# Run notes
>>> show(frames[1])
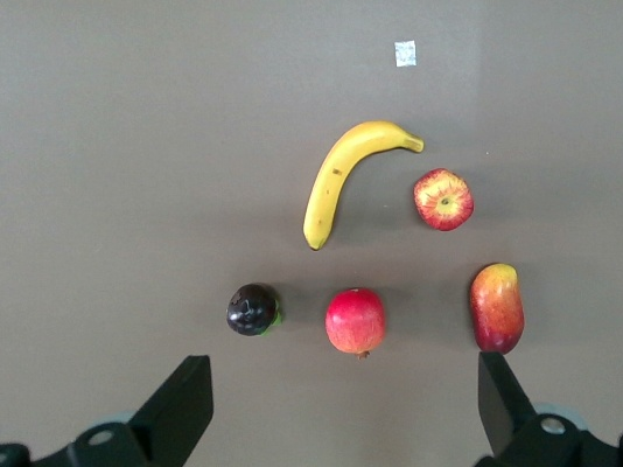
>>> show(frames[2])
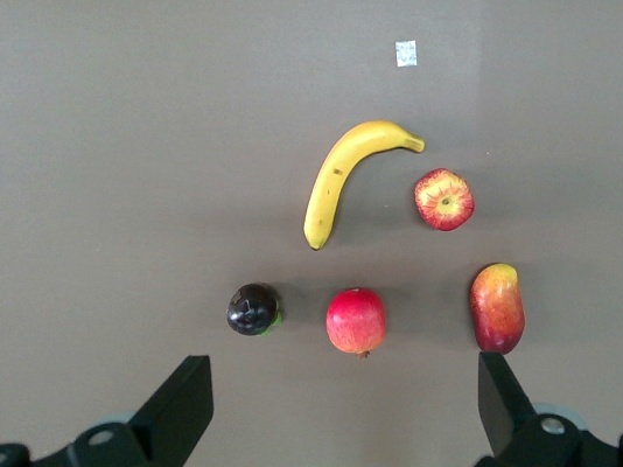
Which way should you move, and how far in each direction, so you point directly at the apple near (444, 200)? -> 8.8 cm to the right, 2.1 cm up
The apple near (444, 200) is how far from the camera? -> 52.4 cm
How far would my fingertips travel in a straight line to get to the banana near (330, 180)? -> 38.5 cm
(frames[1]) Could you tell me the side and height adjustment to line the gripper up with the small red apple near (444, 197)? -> 8.8 cm to the right, 2.4 cm up
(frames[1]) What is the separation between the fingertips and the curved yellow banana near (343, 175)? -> 38.8 cm
